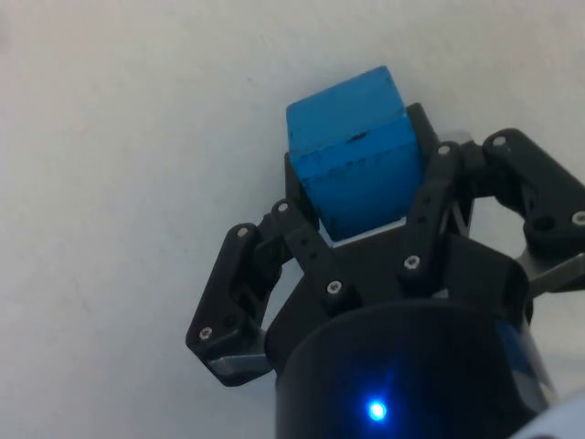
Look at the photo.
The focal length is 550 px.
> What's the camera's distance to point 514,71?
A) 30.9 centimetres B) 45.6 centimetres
A
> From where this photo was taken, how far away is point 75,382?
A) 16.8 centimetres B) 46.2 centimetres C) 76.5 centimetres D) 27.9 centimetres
B
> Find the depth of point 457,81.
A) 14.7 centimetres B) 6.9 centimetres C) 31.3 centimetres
C
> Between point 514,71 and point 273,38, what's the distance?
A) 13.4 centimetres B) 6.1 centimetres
A
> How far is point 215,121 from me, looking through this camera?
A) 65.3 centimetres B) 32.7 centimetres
B
